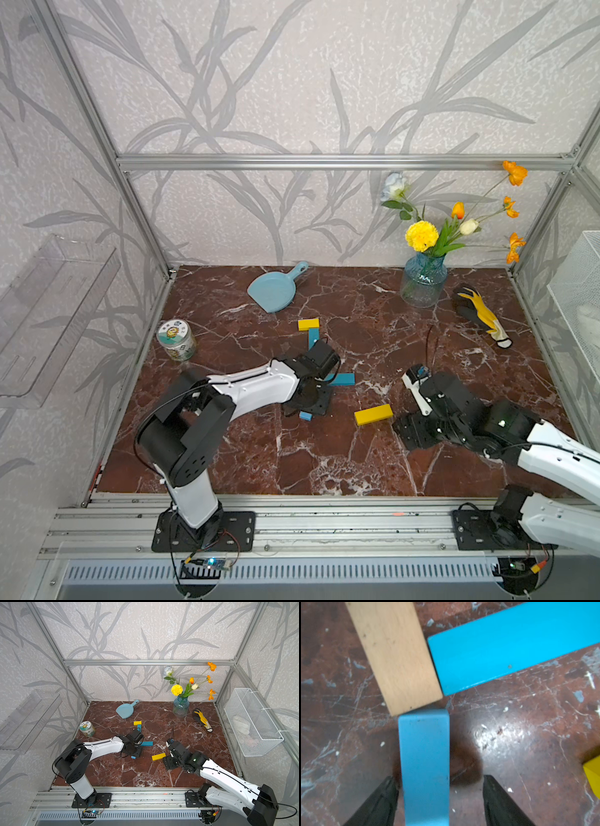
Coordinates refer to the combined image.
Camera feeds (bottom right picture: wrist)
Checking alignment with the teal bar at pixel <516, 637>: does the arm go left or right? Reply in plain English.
Horizontally, the teal bar at pixel <516, 637> is offset from the gripper to the right.
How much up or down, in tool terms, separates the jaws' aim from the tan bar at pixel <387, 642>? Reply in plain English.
The TCP, moving up or down in the tool frame to center on the tan bar at pixel <387, 642>, needs to go 8.1 centimeters up.
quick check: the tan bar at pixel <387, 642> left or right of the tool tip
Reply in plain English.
Relative to my fingers, the tan bar at pixel <387, 642> is on my left.
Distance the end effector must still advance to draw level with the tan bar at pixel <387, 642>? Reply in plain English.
Ignoring sideways offset, the tan bar at pixel <387, 642> is ahead of the fingertips along the approach axis by 1.3 centimeters.
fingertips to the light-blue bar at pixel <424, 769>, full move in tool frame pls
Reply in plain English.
Measured from the fingertips in the gripper frame, the light-blue bar at pixel <424, 769> lies 0.8 centimeters to the left, 1.7 centimeters up and 0.4 centimeters back.
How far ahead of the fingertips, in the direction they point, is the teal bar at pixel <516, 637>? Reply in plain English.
Measured along the approach axis, the fingertips are short of the teal bar at pixel <516, 637> by 1.6 centimeters.
